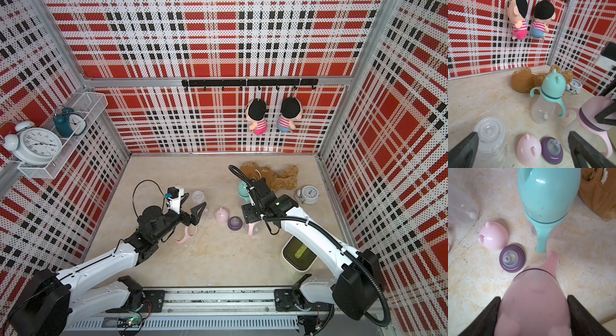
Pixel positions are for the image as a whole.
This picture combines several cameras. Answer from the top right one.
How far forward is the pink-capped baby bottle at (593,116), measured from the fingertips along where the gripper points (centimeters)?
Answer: 10
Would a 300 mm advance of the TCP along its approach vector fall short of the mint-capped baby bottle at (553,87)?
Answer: no
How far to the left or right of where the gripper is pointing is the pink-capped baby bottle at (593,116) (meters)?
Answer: right by 0.16
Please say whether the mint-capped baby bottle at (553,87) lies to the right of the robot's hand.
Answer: yes
